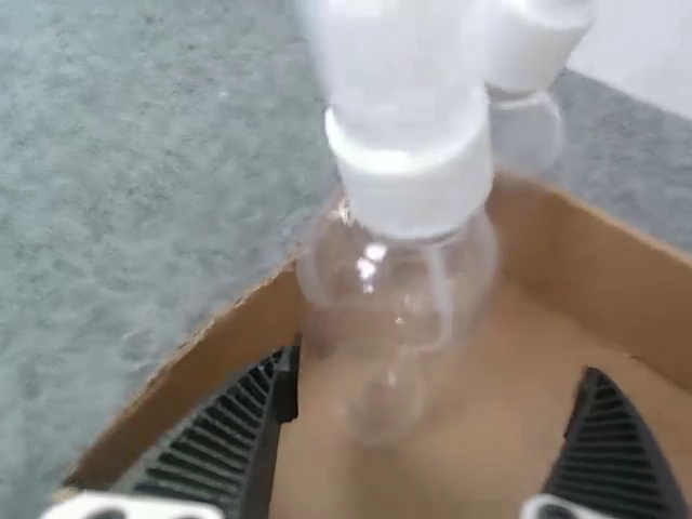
Query: How much distance lies between the spot at pixel column 183, row 302 and the spot at pixel column 261, row 354, point to point (inches)? Number only.
Result: 1.8
Query: At what distance from the camera does the spot at pixel column 370, row 268 appear (inches)? Number only.
Result: 3.4
Query: Find the distance between the spot at pixel column 54, row 70 and the camera. [inches] Number only.
Result: 10.2
Query: Tell me the distance between the camera and the spot at pixel column 261, row 354. [inches] Number only.
Result: 6.4
